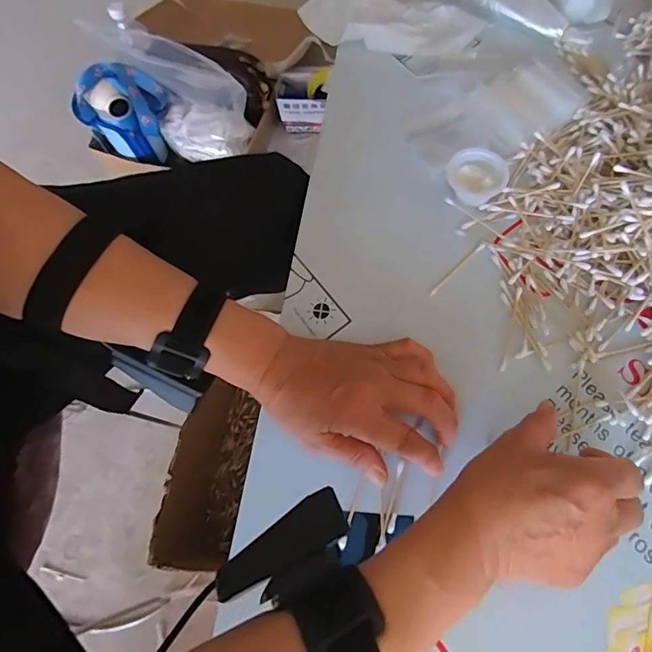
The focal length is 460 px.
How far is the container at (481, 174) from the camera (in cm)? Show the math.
Endpoints: (445, 177), (509, 177)
True size ≈ 5.9 cm
Size in pixels = 509 − 445 = 64 px
Depth = focal length × true size / size in pixels = 460 × 5.9 / 64 = 42.4 cm
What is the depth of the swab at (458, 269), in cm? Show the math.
Endpoints: (429, 293), (483, 243)
True size ≈ 6.5 cm
Size in pixels = √((483 − 429)² + (293 − 243)²) = 74 px
Depth = focal length × true size / size in pixels = 460 × 6.5 / 74 = 40.4 cm
